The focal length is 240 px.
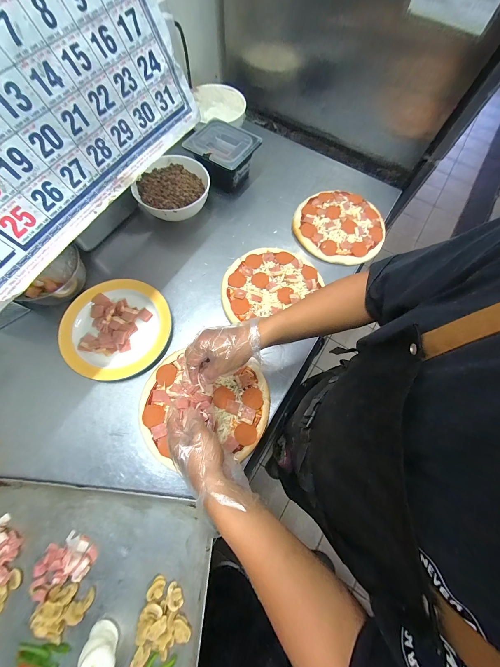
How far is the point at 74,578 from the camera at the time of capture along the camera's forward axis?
41.3 centimetres

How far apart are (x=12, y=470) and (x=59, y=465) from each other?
0.089 metres

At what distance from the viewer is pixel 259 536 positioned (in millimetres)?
277

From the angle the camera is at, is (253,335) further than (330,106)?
No

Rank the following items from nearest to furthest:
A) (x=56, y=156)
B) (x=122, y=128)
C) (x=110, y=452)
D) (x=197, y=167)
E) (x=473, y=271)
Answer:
(x=473, y=271) → (x=56, y=156) → (x=122, y=128) → (x=110, y=452) → (x=197, y=167)

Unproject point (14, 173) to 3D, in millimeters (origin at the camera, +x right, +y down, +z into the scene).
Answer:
(-287, -195, 295)

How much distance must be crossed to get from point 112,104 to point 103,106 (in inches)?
0.58

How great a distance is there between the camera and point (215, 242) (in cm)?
67.0

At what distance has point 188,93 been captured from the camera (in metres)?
0.413

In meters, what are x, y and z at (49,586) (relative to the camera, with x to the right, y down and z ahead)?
(-0.341, 0.430, 0.412)

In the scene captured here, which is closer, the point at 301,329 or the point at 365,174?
the point at 301,329

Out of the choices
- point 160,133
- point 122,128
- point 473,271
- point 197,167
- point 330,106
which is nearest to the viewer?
point 473,271

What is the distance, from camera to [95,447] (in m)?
0.491

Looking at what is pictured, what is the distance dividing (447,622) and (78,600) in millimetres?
556

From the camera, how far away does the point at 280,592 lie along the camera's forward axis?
254 mm

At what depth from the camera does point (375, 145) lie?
0.819 m

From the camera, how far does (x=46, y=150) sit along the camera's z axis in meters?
0.311

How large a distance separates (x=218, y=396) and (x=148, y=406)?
14.7 cm

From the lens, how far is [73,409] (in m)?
0.522

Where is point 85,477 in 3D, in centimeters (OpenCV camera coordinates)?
(-32.0, 28.0, 47.2)

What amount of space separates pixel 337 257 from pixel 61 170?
59.7 centimetres

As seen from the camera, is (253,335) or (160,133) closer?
(253,335)

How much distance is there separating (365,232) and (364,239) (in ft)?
0.067
